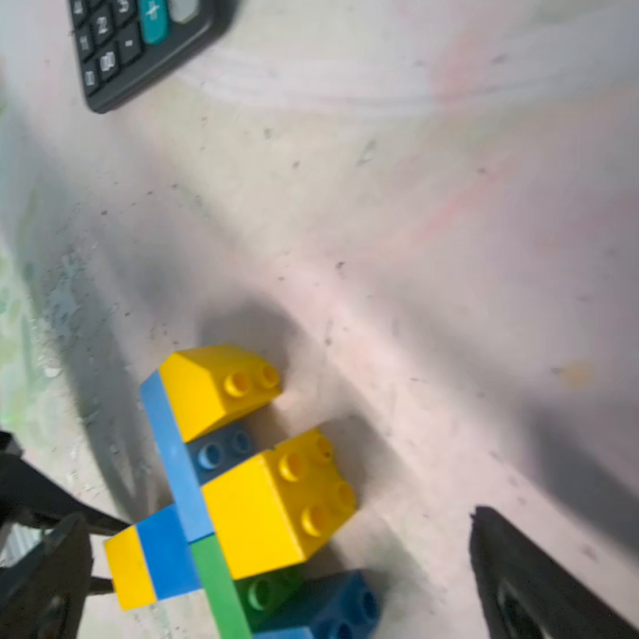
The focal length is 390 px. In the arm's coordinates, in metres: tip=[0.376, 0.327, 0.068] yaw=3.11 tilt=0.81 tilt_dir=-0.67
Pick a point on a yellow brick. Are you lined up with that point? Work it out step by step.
Yellow brick: at (281, 501)
Where the gripper would land if lowered straight down: (373, 461)
Offset right in the image ≈ -0.014 m
Offset up in the image ≈ -0.005 m
Image right, in the arm's axes = (cos(yaw), sin(yaw)) = (cos(3.11), sin(3.11)) = (-1.000, 0.032)
Image up, in the arm's axes = (-sin(yaw), cos(yaw)) = (-0.032, -1.000)
Move = offset right × image right + offset up × image up = -0.014 × (-1.000, 0.032) + (-0.005) × (-0.032, -1.000) = (0.014, 0.005) m
New position = tip + move = (0.376, 0.327) + (0.014, 0.005) = (0.390, 0.332) m
Distance to move = √(0.014² + 0.005²) = 0.015 m
Lined up (within 0.02 m)? 0.015 < 0.02, so yes
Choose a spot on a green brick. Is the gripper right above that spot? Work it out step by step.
Green brick: at (243, 601)
Where the gripper would land if lowered straight down: (373, 461)
Offset right in the image ≈ -0.033 m
Offset up in the image ≈ -0.045 m
Image right, in the arm's axes = (cos(yaw), sin(yaw)) = (cos(3.11), sin(3.11)) = (-1.000, 0.032)
Image up, in the arm's axes = (-sin(yaw), cos(yaw)) = (-0.032, -1.000)
Move = offset right × image right + offset up × image up = -0.033 × (-1.000, 0.032) + (-0.045) × (-0.032, -1.000) = (0.034, 0.044) m
New position = tip + move = (0.376, 0.327) + (0.034, 0.044) = (0.410, 0.371) m
Distance to move = √(0.034² + 0.044²) = 0.056 m
Lined up (within 0.02 m)? 0.056 ≥ 0.02, so no
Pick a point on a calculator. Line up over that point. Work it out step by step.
Calculator: at (151, 0)
Where the gripper would land if lowered straight down: (373, 461)
Offset right in the image ≈ -0.103 m
Offset up in the image ≈ 0.183 m
Image right, in the arm's axes = (cos(yaw), sin(yaw)) = (cos(3.11), sin(3.11)) = (-1.000, 0.032)
Image up, in the arm's axes = (-sin(yaw), cos(yaw)) = (-0.032, -1.000)
Move = offset right × image right + offset up × image up = -0.103 × (-1.000, 0.032) + 0.183 × (-0.032, -1.000) = (0.097, -0.186) m
New position = tip + move = (0.376, 0.327) + (0.097, -0.186) = (0.473, 0.141) m
Distance to move = √(0.097² + (-0.186)²) = 0.210 m
Lined up before moving (within 0.02 m)? 0.210 ≥ 0.02, so no
